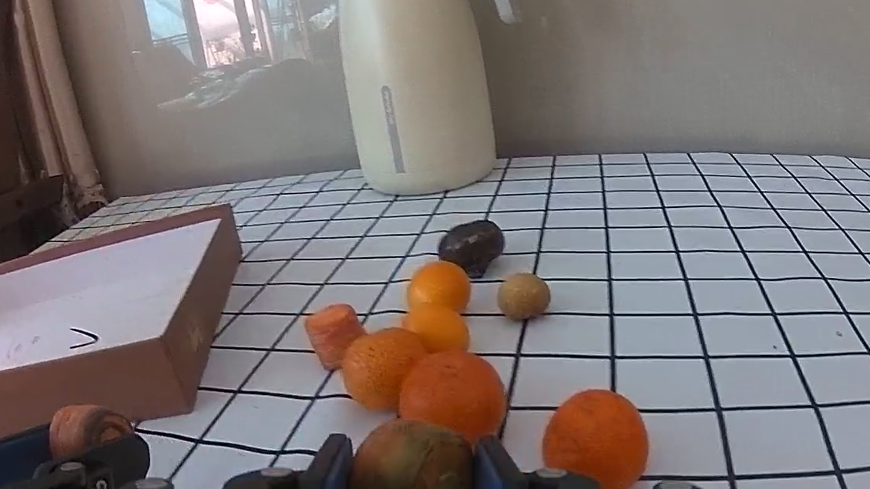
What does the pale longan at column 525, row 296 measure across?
~2.8 cm
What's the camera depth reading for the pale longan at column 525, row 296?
~29.2 cm
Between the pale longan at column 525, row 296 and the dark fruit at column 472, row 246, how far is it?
~6.3 cm
